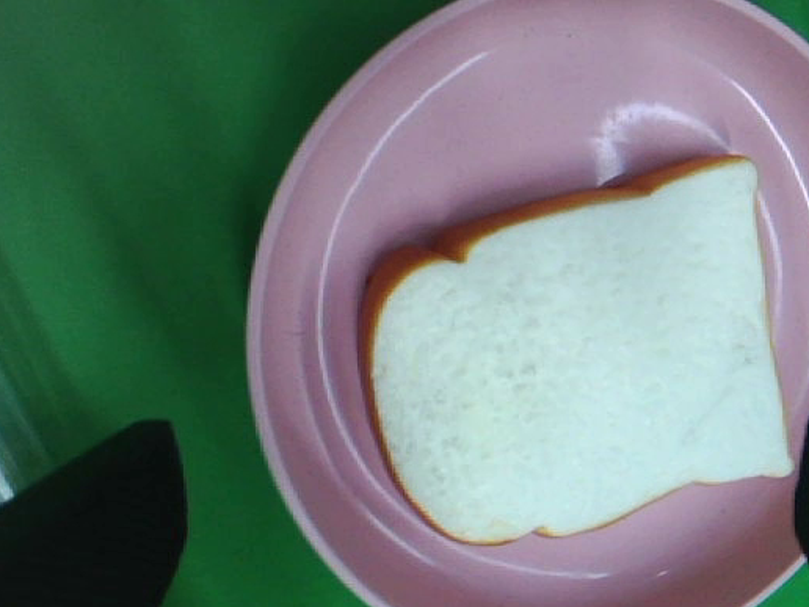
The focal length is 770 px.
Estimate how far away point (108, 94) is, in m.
0.208
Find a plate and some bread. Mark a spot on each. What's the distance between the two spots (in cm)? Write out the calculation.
Plate: at (565, 80), depth ≈ 23.1 cm
Bread: at (568, 364), depth ≈ 22.6 cm
Difference across the image ≈ 8.4 cm
Depth difference = 23.1 - 22.6 = 0.5 cm
Total distance = sqrt(difference across the image^2 + depth difference^2) = sqrt(8.4^2 + 0.5^2) = 8.4 cm
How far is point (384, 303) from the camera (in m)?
0.214
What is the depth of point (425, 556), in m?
0.238
